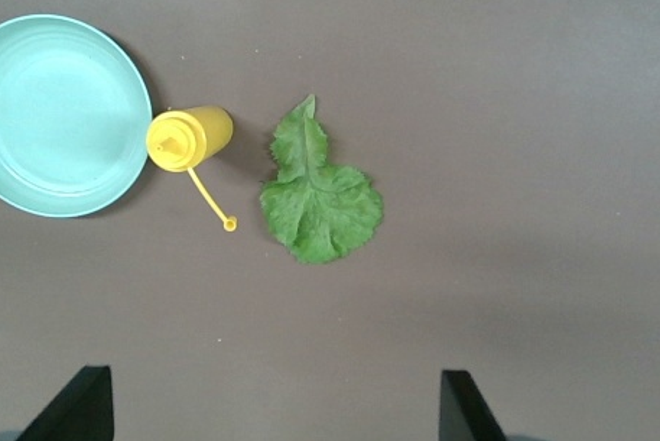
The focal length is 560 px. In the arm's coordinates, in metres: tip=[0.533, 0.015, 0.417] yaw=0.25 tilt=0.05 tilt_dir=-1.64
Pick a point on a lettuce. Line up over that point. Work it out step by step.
Lettuce: at (315, 193)
Where the gripper would land: (309, 174)
Gap right in the image ≈ 0.006 m
Gap up in the image ≈ -0.019 m
Image right, in the arm's axes = (cos(yaw), sin(yaw)) = (cos(0.25), sin(0.25)) = (0.969, 0.247)
Image up, in the arm's axes = (-sin(yaw), cos(yaw)) = (-0.247, 0.969)
Move = gap right × image right + gap up × image up = 0.006 × (0.969, 0.247) + (-0.019) × (-0.247, 0.969) = (0.011, -0.017) m
Goal = tip + move = (0.533, 0.015) + (0.011, -0.017) = (0.544, -0.002) m
Distance to move = √(0.011² + (-0.017)²) = 0.02025 m
Already lined up (within 0.02 m)? 0.02025 ≥ 0.02, so no
